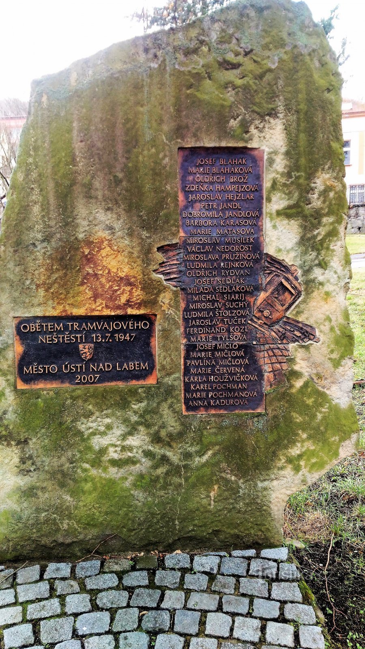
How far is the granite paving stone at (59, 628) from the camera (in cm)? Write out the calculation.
Opposite edges: (40, 630), (72, 630)
Real size ≈ 17.4 cm
Apparent size = 72 - 40 = 32 px
Focal length ≈ 420 px
Depth = focal length * real size / apparent size = 420 * 17.4 / 32 = 228.4 cm
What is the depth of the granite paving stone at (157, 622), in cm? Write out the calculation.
Opposite edges: (141, 621), (170, 621)
Real size ≈ 15.5 cm
Apparent size = 170 - 141 = 29 px
Depth = focal length * real size / apparent size = 420 * 15.5 / 29 = 224.5 cm
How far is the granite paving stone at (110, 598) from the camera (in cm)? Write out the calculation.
Opposite edges: (96, 601), (128, 597)
Real size ≈ 18.7 cm
Apparent size = sqrt((128 - 96)^2 + (601 - 597)^2) = 32 px
Depth = focal length * real size / apparent size = 420 * 18.7 / 32 = 245.4 cm
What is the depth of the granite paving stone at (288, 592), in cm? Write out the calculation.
Opposite edges: (270, 594), (302, 595)
Real size ≈ 18.3 cm
Apparent size = sqrt((302 - 270)^2 + (595 - 594)^2) = 32 px
Depth = focal length * real size / apparent size = 420 * 18.3 / 32 = 240.2 cm
